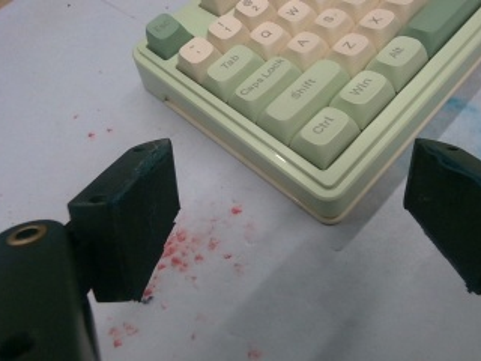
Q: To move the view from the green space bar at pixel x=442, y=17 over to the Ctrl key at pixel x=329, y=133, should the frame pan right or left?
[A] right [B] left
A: [B]
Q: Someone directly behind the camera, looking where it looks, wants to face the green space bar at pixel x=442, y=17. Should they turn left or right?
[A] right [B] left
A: [A]
